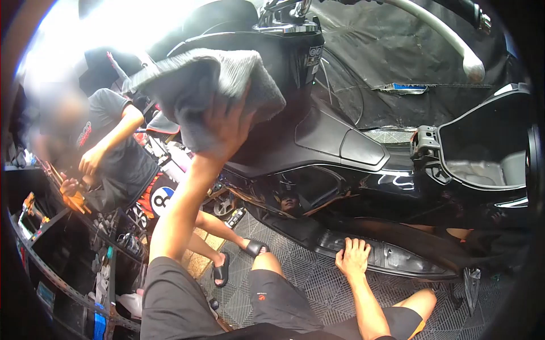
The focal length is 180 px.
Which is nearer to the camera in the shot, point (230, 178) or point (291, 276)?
point (230, 178)

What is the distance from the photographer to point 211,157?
290 millimetres

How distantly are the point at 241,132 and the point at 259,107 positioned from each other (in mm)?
54

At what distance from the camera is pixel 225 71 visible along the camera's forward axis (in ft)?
0.55

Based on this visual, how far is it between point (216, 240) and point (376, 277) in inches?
53.29

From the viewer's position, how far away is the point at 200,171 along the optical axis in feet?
0.96

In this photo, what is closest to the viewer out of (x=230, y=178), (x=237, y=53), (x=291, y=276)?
(x=237, y=53)

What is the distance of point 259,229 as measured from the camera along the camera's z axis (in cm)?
128.1

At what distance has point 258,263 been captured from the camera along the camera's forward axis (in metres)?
0.65

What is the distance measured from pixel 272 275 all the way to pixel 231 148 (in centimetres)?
52.6

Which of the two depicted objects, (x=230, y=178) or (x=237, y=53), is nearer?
(x=237, y=53)

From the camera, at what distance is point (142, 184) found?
2.119 ft

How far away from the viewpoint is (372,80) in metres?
1.05

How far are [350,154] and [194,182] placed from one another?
0.38 metres

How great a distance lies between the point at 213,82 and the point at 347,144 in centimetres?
39.4

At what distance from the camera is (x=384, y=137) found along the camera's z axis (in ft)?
4.04

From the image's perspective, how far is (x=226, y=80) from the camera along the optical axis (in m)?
0.17

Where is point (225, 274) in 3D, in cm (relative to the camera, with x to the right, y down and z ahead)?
(-34.3, 77.2, 104.8)

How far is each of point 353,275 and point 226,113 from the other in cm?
56.7

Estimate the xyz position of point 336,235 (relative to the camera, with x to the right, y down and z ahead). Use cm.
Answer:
(24.4, 26.2, 60.9)

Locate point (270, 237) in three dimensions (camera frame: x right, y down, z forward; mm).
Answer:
(-22, 503, 1192)

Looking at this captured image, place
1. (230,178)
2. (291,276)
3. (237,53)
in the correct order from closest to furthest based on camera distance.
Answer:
(237,53), (230,178), (291,276)
